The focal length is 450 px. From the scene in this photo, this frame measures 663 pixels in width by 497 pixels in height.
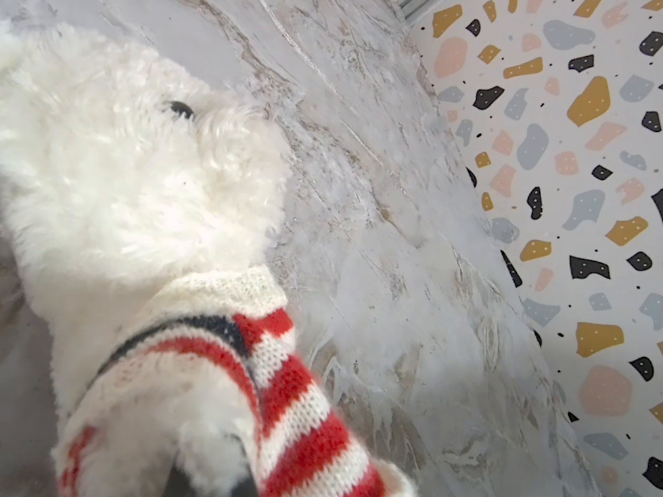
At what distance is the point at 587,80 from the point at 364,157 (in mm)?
405

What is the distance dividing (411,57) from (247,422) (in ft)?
2.357

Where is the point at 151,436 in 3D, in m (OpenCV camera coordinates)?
(-0.034, 0.034, 0.084)

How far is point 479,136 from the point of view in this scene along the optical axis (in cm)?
79.4

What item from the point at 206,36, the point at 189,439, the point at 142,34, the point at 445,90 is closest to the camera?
the point at 189,439

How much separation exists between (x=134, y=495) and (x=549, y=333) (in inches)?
29.25

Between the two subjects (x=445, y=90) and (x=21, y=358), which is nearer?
(x=21, y=358)

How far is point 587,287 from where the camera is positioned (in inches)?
28.66

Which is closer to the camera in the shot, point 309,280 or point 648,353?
point 309,280

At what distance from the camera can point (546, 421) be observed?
0.599 metres

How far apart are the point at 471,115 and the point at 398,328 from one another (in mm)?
482

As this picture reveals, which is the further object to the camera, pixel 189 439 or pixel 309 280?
pixel 309 280

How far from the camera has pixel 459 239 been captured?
0.606 meters

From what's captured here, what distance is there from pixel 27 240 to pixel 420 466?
34.3 centimetres

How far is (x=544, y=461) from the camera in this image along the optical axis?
0.557 meters

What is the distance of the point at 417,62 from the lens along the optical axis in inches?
29.05

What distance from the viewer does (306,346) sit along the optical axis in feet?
1.073

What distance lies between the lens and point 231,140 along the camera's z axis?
0.147m

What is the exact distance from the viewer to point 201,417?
0.284 ft

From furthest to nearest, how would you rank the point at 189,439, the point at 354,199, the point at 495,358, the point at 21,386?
the point at 495,358
the point at 354,199
the point at 21,386
the point at 189,439

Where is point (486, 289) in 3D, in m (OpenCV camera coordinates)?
(0.170, 0.042, 0.612)

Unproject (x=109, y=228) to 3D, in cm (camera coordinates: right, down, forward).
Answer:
(-6.6, -0.5, 12.5)

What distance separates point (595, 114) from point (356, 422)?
1.894ft
